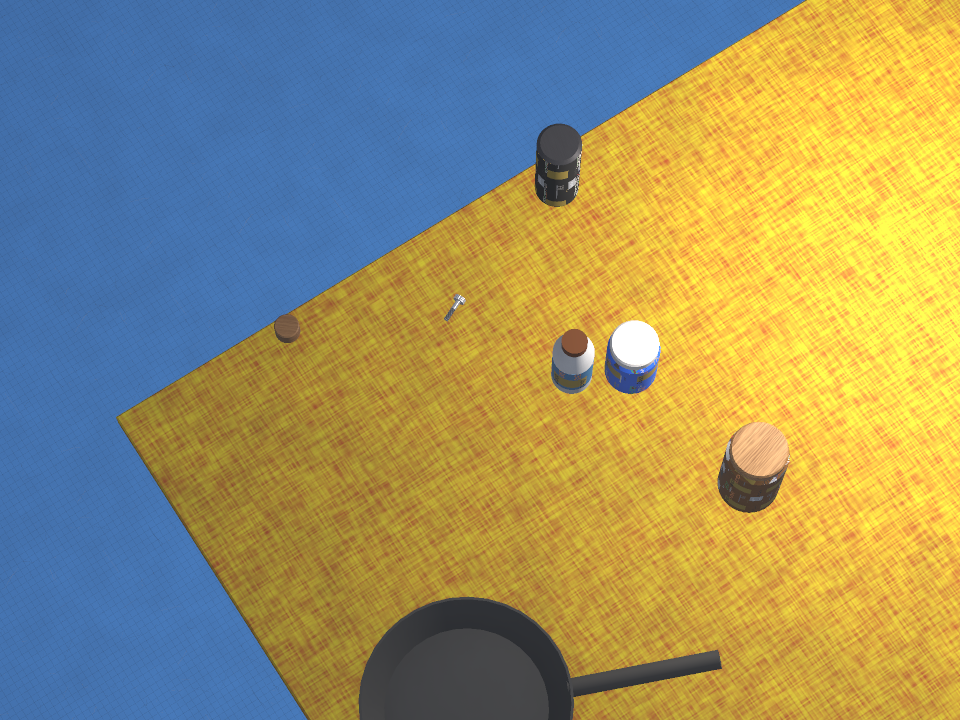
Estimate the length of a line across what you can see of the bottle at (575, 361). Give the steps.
Physical size ≈ 4.7 cm
Opposite edges: (552, 359), (593, 363)
Size in pixels = √((593 - 552)² + (363 - 359)²) = 41 px
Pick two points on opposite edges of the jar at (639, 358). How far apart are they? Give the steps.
Physical size ≈ 6.1 cm
Opposite edges: (606, 353), (658, 361)
Size in pixels = √((658 - 606)² + (361 - 353)²) = 53 px
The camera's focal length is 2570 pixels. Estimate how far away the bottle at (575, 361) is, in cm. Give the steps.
Depth = focal length · physical size / size in pixels = 2570 · 4.7 / 41 = 294.6 cm
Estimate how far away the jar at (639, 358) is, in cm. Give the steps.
Depth = focal length · physical size / size in pixels = 2570 · 6.1 / 53 = 295.8 cm
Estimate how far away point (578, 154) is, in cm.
298.8
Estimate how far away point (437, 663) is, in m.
2.921
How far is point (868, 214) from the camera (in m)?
3.104
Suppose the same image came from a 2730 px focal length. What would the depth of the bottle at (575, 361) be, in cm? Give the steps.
Depth = focal length · physical size / size in pixels = 2730 · 4.7 / 41 = 313.0 cm
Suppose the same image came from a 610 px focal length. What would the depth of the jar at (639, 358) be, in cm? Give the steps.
Depth = focal length · physical size / size in pixels = 610 · 6.1 / 53 = 70.2 cm
